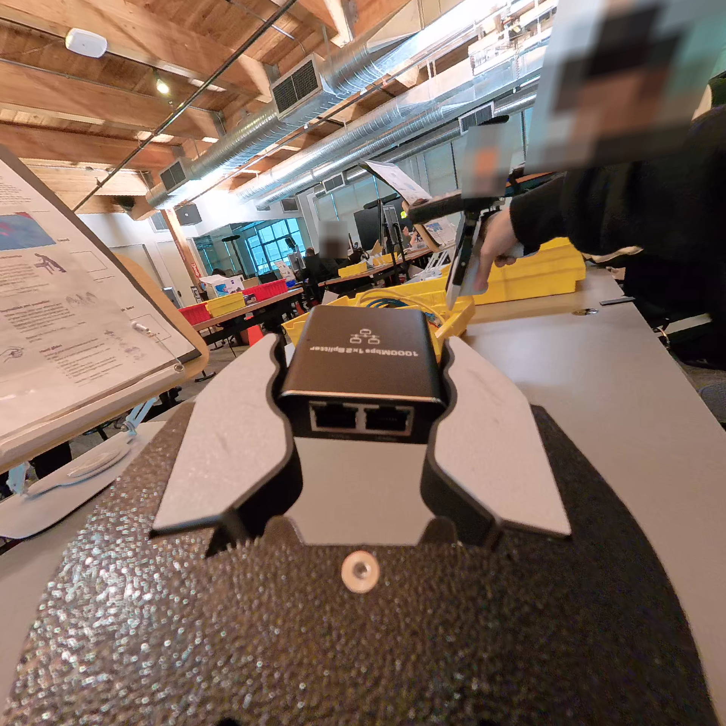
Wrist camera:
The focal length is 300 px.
Q1. What's the spatial distance between the spot at pixel (139, 140) and the spot at pixel (610, 459) in cm?
A1. Estimated: 696.8cm.

Q2. Length of the straight line joining the spot at pixel (516, 342) and the spot at pixel (69, 409) in cm?
A2. My estimate is 58.2cm.

Q3. Along the viewing direction, how far away is the spot at pixel (516, 342) in cm?
A3. Roughly 47.2cm from the viewpoint.

Q4. which one is more distant the spot at pixel (392, 506) or the spot at pixel (69, 409)
A4. The spot at pixel (69, 409) is the farther one.

Q5. Can you tell how far the spot at pixel (139, 140) is from the camera in cm?
A5. It's roughly 485.4cm from the lens.

Q6. I'm trying to figure out if the spot at pixel (397, 185) or the spot at pixel (689, 324) is closer to the camera. Which?
A6. The spot at pixel (689, 324), by the look of it.

